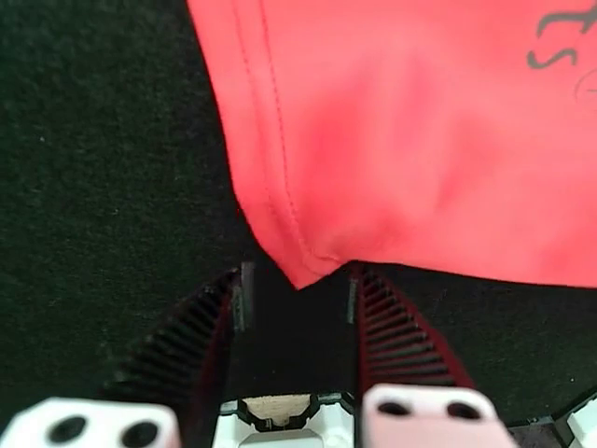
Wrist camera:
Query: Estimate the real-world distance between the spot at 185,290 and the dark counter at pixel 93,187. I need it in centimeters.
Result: 5.6 centimeters
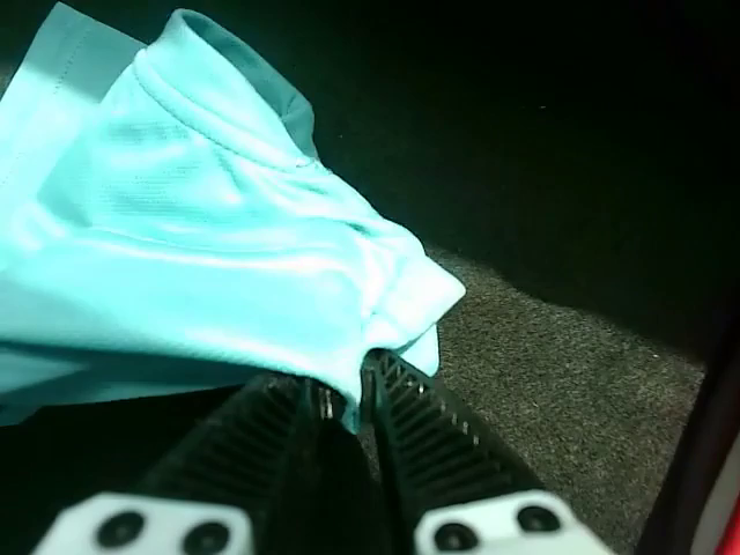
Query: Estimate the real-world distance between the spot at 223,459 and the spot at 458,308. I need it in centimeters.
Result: 14.5 centimeters
